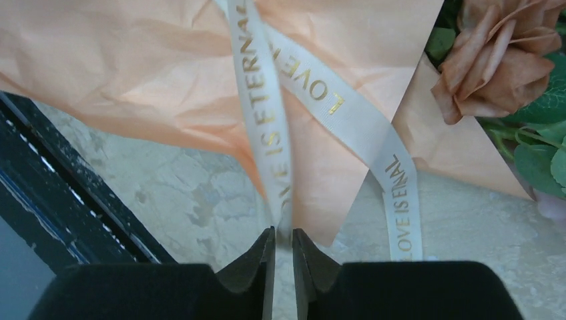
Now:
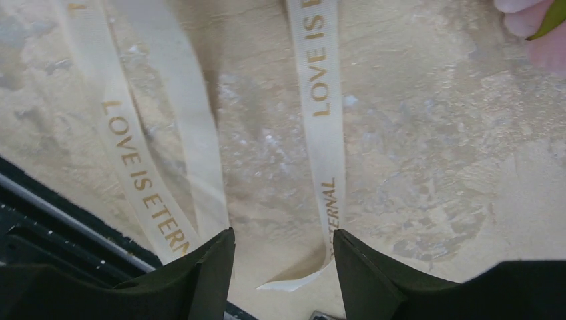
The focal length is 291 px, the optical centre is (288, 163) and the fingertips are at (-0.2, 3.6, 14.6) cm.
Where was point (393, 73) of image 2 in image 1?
[467, 244]
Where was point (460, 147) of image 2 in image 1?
[535, 308]
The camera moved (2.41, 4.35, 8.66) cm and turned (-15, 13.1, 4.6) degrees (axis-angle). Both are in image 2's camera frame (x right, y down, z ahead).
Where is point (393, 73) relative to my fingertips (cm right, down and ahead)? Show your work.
In image 1: (467, 244)
Lens distortion: small
Corrected for the turn = (467, 244) rotated by (15, -13.1, -4.6) degrees = (384, 151)
Disparity in y = 151 - 73 = 78 px
Pixels from centre = 151 - 163 = -12 px
Depth = (focal length * move down - pixels from centre * move ahead) / disparity = (291 * 4.35 - (-12) * 8.66) / 78 = (1265.85 - (-103.92)) / 78 = 1369.77 / 78 = 17.6 cm
Right of the camera = (x - centre x) * depth / focal length = (393 - 288) * 17.6 / 291 = 6.4 cm
Down from the camera = (y - centre y) * depth / focal length = (73 - 163) * 17.6 / 291 = -5.4 cm
Offset = (right, down, depth) - fingertips = (6.4, -5.4, 17.6) - (-0.2, 3.6, 14.6) = (6.6, -9.0, 3.0) cm
If I closed now, would that point be between the fingertips? no
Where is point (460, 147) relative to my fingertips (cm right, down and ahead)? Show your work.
In image 1: (535, 308)
Lens distortion: small
Corrected for the turn = (535, 308) rotated by (15, -13.1, -4.6) degrees = (431, 196)
Disparity in y = 196 - 147 = 49 px
Pixels from centre = 196 - 163 = 33 px
Depth = (focal length * move down - pixels from centre * move ahead) / disparity = (291 * 4.35 - 33 * 8.66) / 49 = (1265.85 - 285.78) / 49 = 980.07 / 49 = 20.0 cm
Right of the camera = (x - centre x) * depth / focal length = (460 - 288) * 20.0 / 291 = 11.8 cm
Down from the camera = (y - centre y) * depth / focal length = (147 - 163) * 20.0 / 291 = -1.1 cm
Offset = (right, down, depth) - fingertips = (11.8, -1.1, 20.0) - (-0.2, 3.6, 14.6) = (12.0, -4.7, 5.4) cm
If I closed now, would that point be between the fingertips? no
